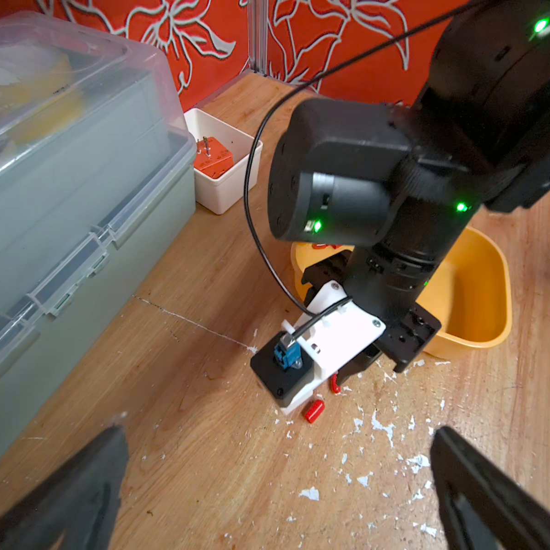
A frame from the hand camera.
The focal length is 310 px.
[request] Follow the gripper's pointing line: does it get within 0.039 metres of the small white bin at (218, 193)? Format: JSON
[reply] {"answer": false}
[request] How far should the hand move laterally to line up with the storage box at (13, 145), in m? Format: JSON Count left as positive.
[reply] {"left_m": 0.185}
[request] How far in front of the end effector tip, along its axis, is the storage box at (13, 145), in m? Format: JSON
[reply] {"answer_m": 0.169}
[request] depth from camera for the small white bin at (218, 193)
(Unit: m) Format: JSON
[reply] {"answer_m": 0.429}
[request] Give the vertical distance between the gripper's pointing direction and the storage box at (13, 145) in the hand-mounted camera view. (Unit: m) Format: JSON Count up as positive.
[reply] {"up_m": 0.060}
